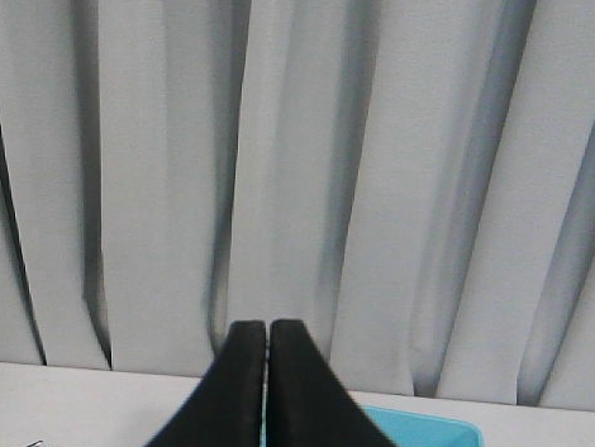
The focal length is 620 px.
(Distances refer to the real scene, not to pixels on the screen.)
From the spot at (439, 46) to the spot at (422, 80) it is 0.030 m.
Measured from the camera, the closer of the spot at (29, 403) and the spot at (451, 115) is the spot at (451, 115).
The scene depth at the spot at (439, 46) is 0.499 m.
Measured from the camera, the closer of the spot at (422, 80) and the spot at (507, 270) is the spot at (422, 80).
